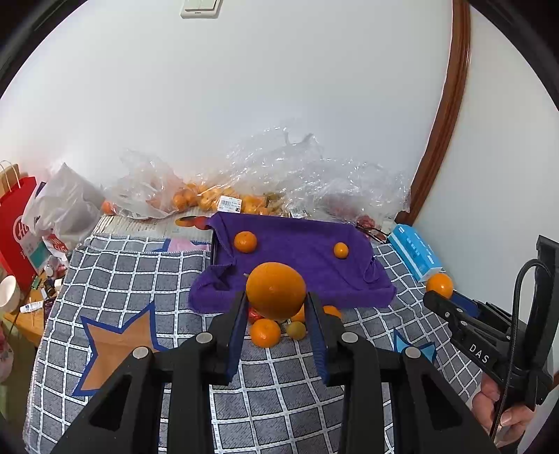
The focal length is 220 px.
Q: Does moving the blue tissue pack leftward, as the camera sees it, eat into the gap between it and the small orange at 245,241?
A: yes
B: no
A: A
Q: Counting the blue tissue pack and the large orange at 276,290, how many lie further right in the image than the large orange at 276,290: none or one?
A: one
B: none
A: A
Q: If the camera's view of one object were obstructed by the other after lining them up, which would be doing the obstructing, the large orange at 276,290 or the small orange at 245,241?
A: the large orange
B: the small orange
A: A
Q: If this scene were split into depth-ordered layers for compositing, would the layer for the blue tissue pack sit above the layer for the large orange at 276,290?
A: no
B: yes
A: A
